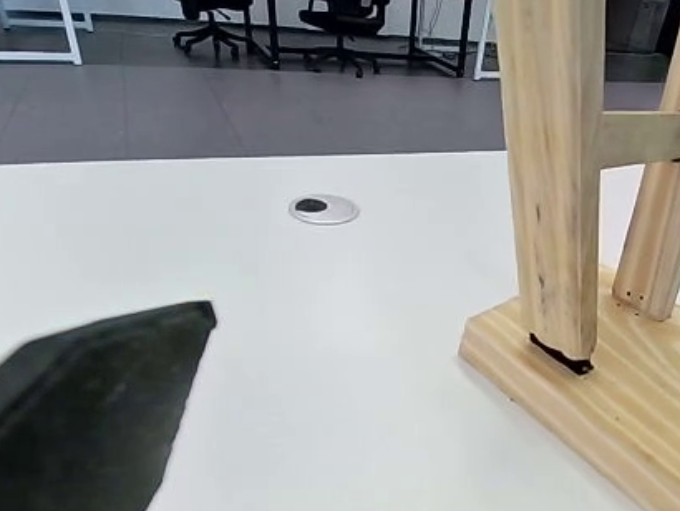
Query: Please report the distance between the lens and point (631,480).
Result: Point (631,480) has a depth from the camera of 20.1 cm.
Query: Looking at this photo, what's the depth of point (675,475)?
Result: Point (675,475) lies at roughly 19.0 cm from the camera.
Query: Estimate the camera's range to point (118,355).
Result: Relative to the camera, point (118,355) sits at a depth of 7.3 cm.
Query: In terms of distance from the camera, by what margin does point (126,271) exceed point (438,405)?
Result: The difference in camera distance, point (126,271) minus point (438,405), is 10.5 cm.
